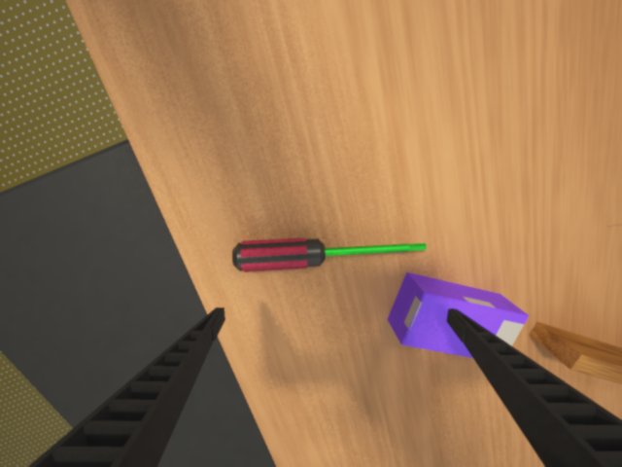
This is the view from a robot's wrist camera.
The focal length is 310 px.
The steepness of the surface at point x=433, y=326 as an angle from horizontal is 0°.
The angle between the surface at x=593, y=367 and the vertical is 90°.
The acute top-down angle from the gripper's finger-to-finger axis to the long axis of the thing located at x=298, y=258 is 1°.
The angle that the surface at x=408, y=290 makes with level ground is 90°.
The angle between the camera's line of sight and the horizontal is 70°.
